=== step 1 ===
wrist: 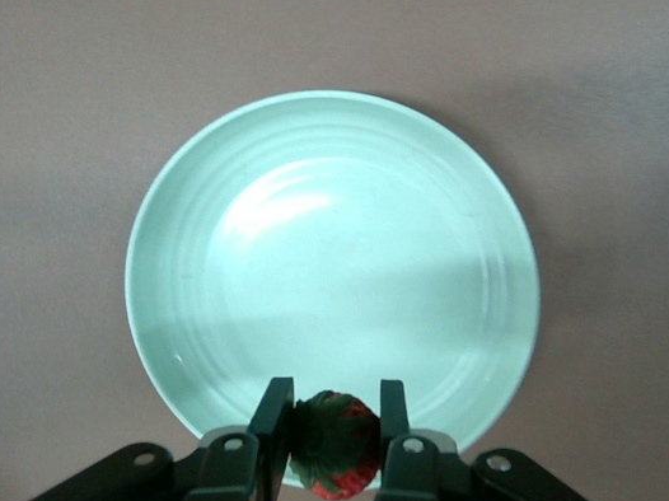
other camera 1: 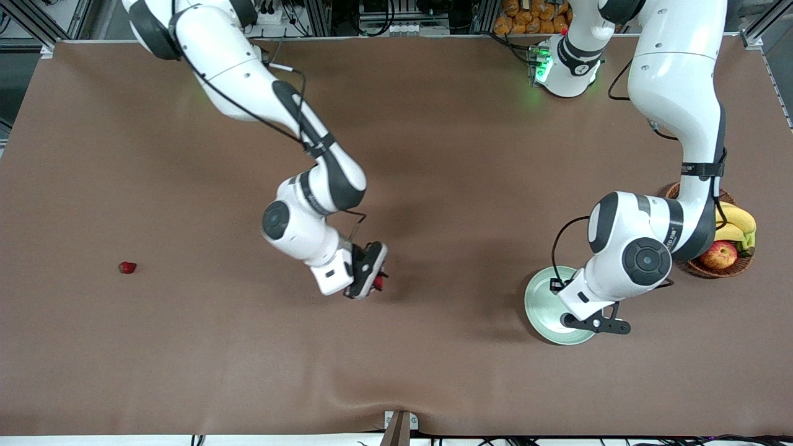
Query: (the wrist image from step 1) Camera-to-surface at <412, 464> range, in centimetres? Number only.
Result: 11.1
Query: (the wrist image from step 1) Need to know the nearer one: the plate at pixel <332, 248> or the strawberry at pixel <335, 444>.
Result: strawberry
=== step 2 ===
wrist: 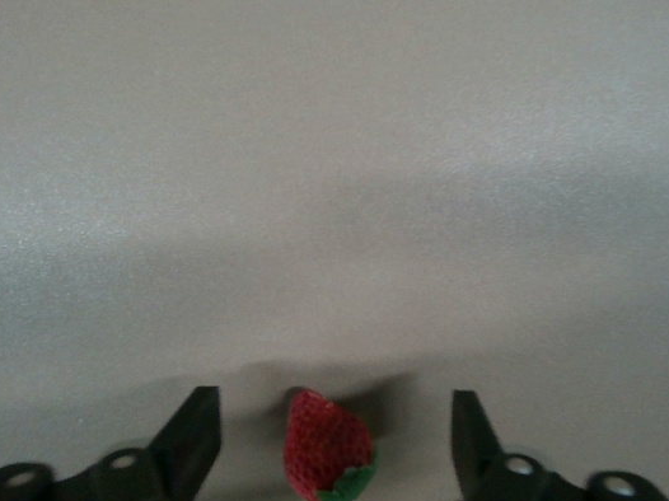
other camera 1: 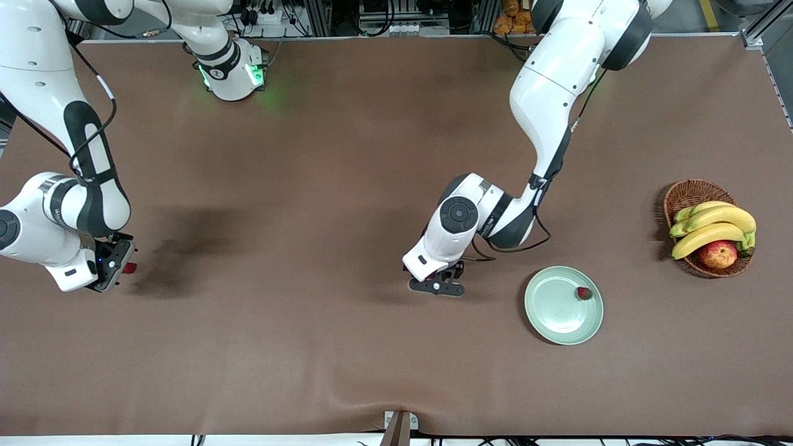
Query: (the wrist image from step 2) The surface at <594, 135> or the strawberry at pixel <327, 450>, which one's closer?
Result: strawberry at pixel <327, 450>
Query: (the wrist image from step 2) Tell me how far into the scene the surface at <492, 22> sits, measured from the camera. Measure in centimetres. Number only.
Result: 17.1
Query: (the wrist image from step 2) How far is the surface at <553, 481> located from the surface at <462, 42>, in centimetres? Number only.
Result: 14.1
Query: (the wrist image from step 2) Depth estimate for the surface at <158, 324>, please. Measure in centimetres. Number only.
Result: 17.3
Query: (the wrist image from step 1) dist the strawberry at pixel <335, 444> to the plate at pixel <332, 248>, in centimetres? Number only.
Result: 12.4
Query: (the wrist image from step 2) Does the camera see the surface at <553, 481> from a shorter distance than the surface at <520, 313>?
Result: yes
